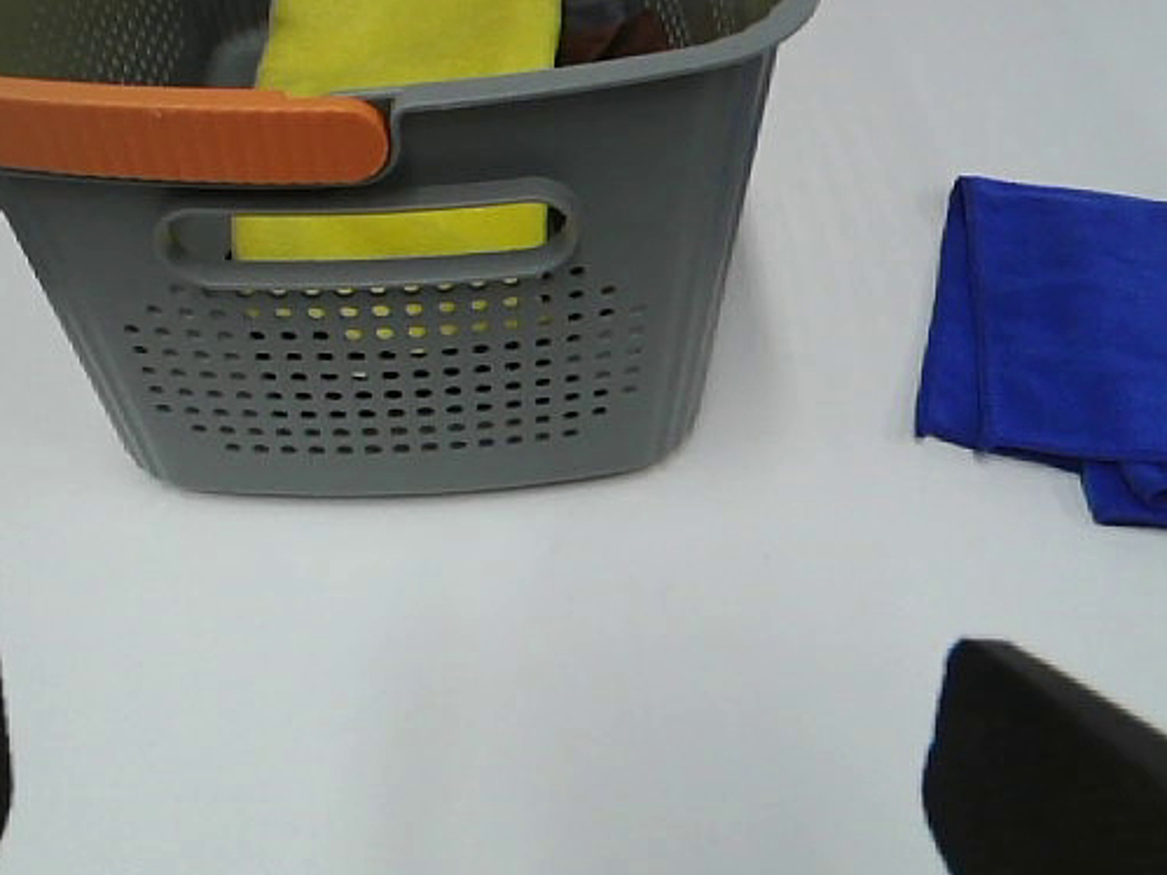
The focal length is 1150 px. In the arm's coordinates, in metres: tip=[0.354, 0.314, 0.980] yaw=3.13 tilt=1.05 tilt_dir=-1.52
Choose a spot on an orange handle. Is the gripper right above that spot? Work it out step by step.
Orange handle: at (129, 125)
Going straight down, the gripper lands: below the picture
Gap right in the picture ≈ -0.087 m
Gap up in the picture ≈ 0.178 m
Picture right, in the arm's axes = (cos(yaw), sin(yaw)) = (cos(3.13), sin(3.13)) = (-1.000, 0.012)
Picture up, in the arm's axes = (-sin(yaw), cos(yaw)) = (-0.012, -1.000)
Move = gap right * picture right + gap up * picture up = -0.087 * (-1.000, 0.012) + 0.178 * (-0.012, -1.000) = (0.085, -0.179) m
Goal = tip + move = (0.354, 0.314) + (0.085, -0.179) = (0.439, 0.135) m
Length of the move = sqrt(0.085^2 + (-0.179)^2) = 0.198 m
Lined up (within 0.02 m)? 0.198 >= 0.02, so no
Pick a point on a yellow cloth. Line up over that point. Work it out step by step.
Yellow cloth: at (410, 47)
Going straight down, the gripper lands: below the picture
Gap right in the picture ≈ -0.041 m
Gap up in the picture ≈ 0.387 m
Picture right, in the arm's axes = (cos(yaw), sin(yaw)) = (cos(3.13), sin(3.13)) = (-1.000, 0.012)
Picture up, in the arm's axes = (-sin(yaw), cos(yaw)) = (-0.012, -1.000)
Move = gap right * picture right + gap up * picture up = -0.041 * (-1.000, 0.012) + 0.387 * (-0.012, -1.000) = (0.036, -0.387) m
Goal = tip + move = (0.354, 0.314) + (0.036, -0.387) = (0.390, -0.073) m
Length of the move = sqrt(0.036^2 + (-0.387)^2) = 0.389 m
Lined up already (within 0.02 m)? 0.389 >= 0.02, so no
